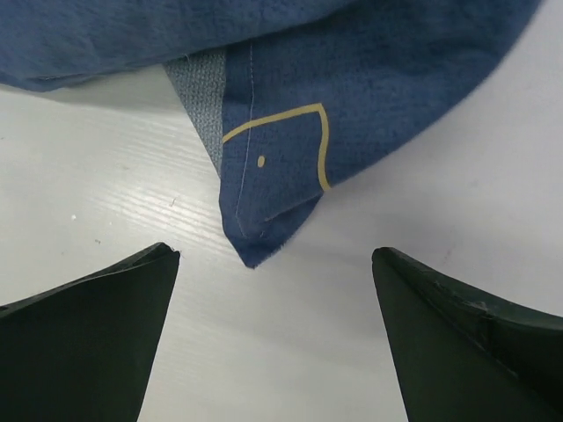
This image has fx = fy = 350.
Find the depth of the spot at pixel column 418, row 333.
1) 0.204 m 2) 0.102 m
2) 0.102 m
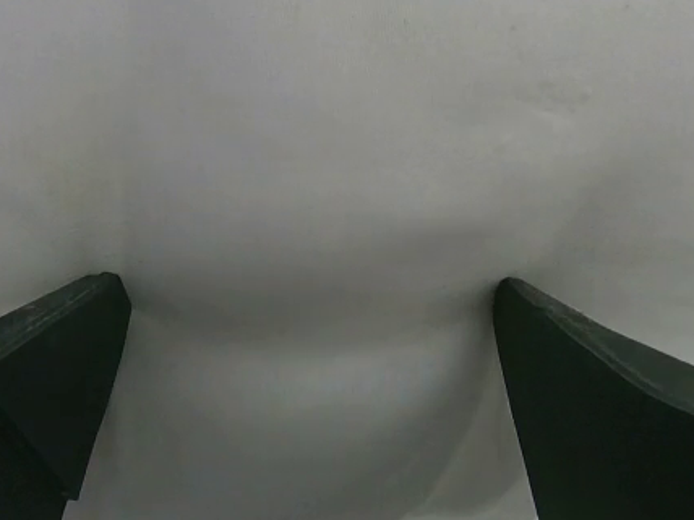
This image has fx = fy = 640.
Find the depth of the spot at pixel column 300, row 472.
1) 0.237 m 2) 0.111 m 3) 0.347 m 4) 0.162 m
4) 0.162 m
